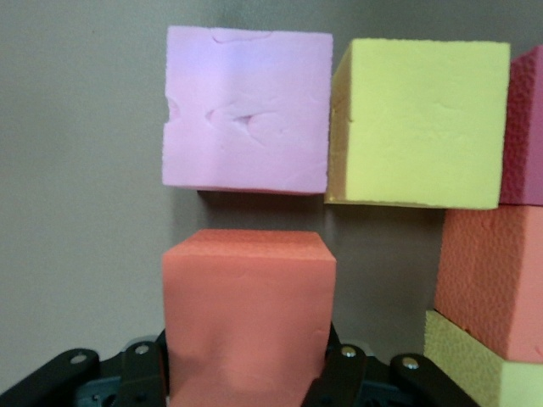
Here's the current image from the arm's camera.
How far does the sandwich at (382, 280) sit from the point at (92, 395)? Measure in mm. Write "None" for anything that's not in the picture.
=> None
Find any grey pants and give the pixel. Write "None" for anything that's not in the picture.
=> None
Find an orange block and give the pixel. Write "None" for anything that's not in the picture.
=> (246, 315)
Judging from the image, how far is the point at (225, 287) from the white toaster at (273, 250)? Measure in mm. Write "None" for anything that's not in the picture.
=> None
